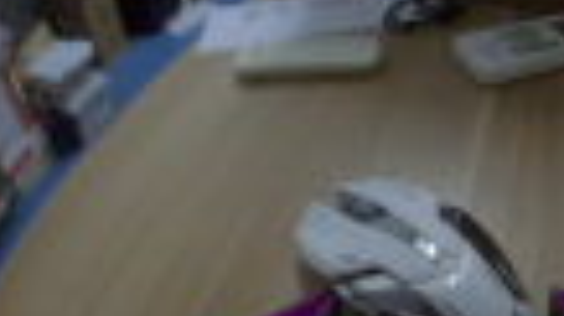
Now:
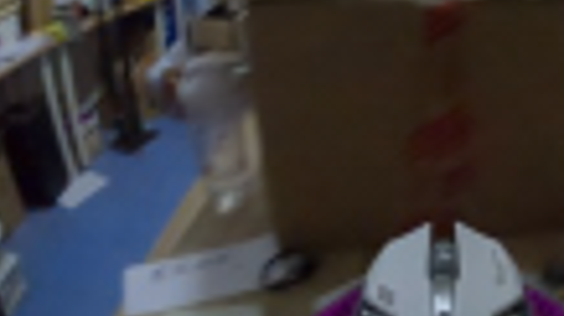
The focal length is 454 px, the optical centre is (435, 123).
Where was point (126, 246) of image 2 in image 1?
hidden
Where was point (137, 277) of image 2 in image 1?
[223, 18]
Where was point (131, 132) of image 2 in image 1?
out of view
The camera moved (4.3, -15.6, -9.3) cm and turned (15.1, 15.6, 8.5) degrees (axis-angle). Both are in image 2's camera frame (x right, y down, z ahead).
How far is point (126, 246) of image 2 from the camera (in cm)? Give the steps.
Same point in image 1: hidden, so can't triangulate
Depth by eye: about 146.3 cm
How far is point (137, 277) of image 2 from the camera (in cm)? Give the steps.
Same point in image 1: (223, 18)
Lens distortion: too large to triangulate
Depth by eye: about 45.4 cm
